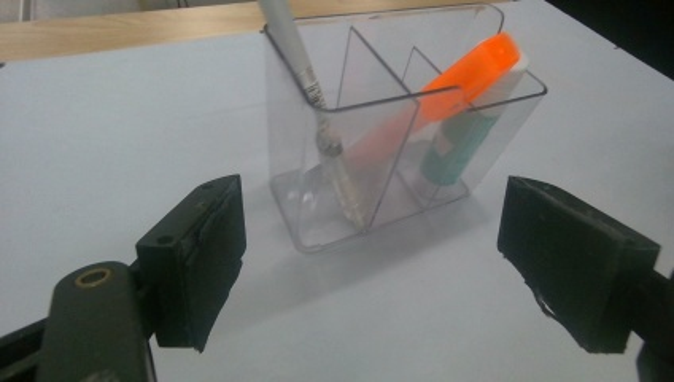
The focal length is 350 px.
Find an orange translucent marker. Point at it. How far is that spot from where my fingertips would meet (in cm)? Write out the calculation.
Where the fingertips would meet: pixel (367, 197), depth ≈ 11.2 cm
Orange translucent marker: pixel (479, 69), depth ≈ 13.7 cm
Forward = object depth - fingertip depth = 13.7 - 11.2 = 2.5 cm
Right of the fingertips ≈ 4.7 cm
Down from the fingertips ≈ -5.1 cm
Straight-line distance = √(forward² + right² + down²) = √(2.5² + 4.7² + (-5.1)²) = 7.4 cm
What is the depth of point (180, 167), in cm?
21.8
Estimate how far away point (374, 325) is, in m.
0.17
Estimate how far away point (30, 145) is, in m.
0.21
